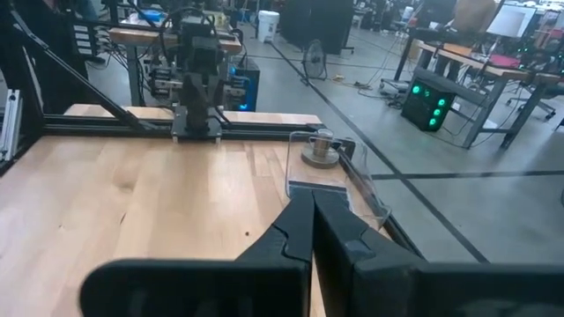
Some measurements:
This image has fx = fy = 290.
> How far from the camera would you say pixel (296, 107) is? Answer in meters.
3.436
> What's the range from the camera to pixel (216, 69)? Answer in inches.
21.7
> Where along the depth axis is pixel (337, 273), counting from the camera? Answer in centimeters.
6.8
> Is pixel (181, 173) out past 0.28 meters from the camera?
yes
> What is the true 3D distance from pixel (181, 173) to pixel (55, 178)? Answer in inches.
9.1
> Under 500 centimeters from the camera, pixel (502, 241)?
yes
